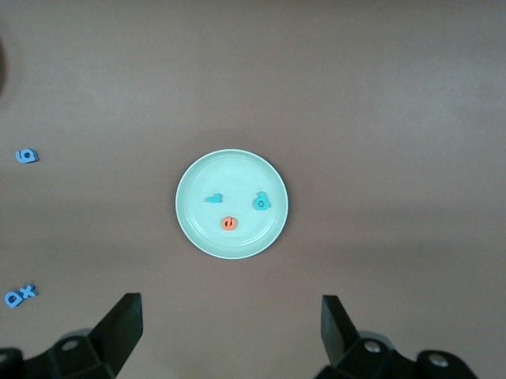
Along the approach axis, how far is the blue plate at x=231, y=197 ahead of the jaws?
397 millimeters

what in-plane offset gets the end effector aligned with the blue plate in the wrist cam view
29 millimeters to the left / 3 millimeters up

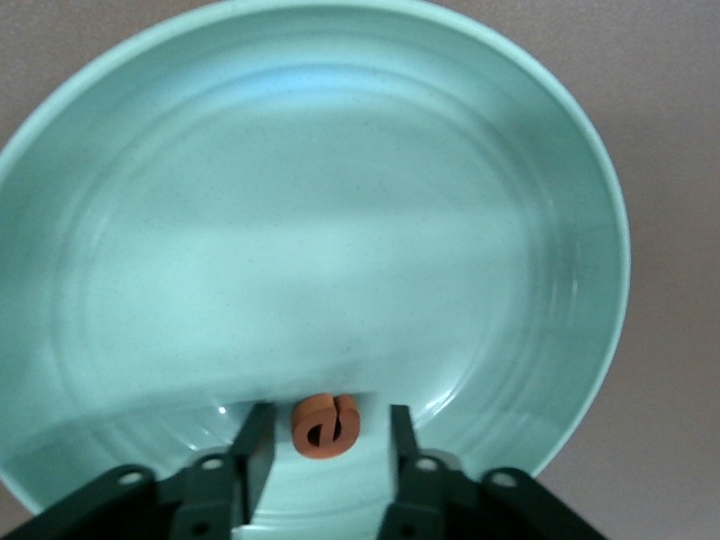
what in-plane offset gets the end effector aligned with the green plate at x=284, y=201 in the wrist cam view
13 millimeters to the left / 84 millimeters up

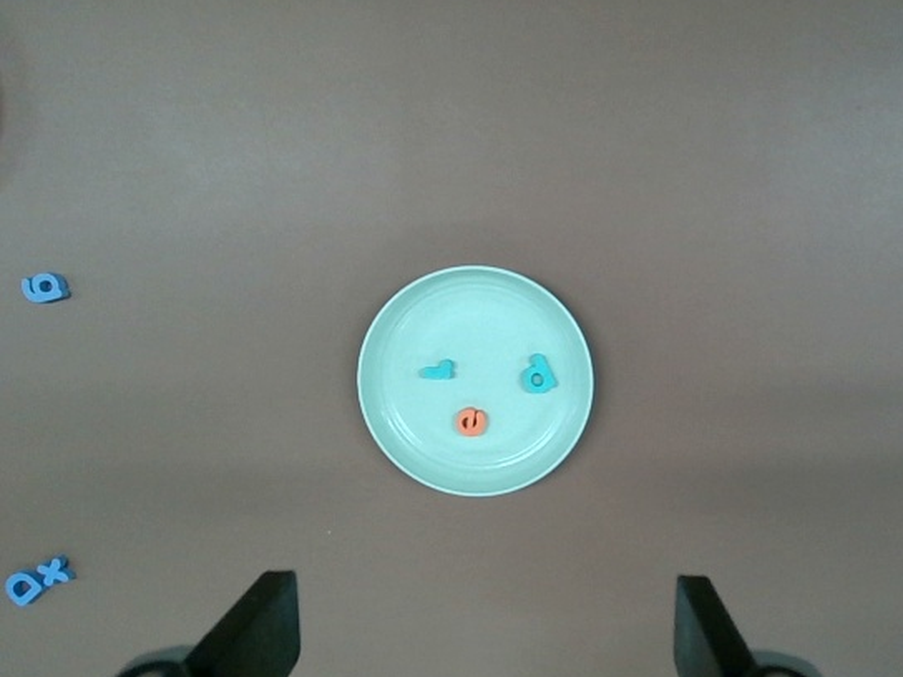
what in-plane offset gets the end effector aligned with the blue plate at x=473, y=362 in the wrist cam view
39 millimeters to the left / 8 millimeters up

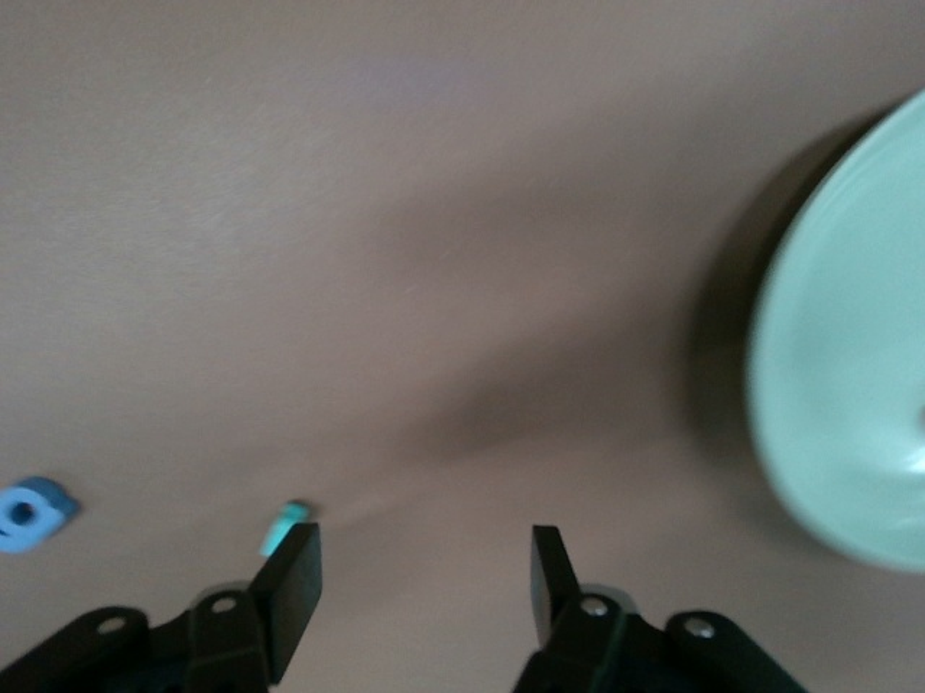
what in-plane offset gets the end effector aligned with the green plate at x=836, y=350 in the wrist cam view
159 millimeters to the right / 52 millimeters up

